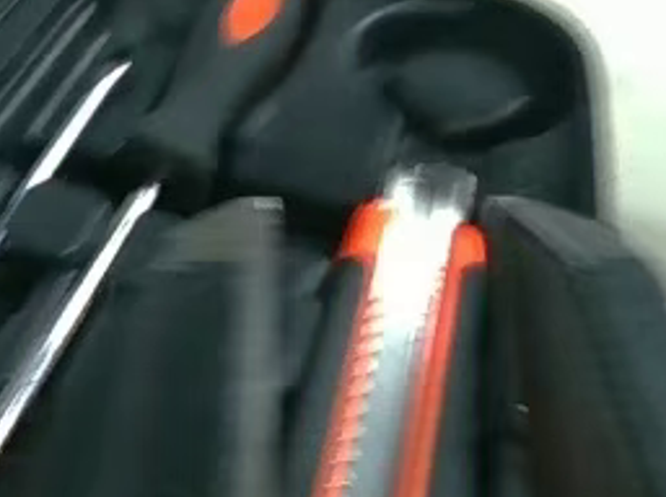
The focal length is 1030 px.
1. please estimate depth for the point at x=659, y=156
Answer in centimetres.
approx. 27.0 centimetres
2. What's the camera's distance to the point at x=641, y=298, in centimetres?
approx. 7.8 centimetres
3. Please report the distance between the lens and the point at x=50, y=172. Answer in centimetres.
approx. 21.2 centimetres
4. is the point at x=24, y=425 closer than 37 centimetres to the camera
yes
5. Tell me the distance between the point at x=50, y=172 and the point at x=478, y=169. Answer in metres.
approx. 0.095 metres
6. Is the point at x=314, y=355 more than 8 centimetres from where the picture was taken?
yes
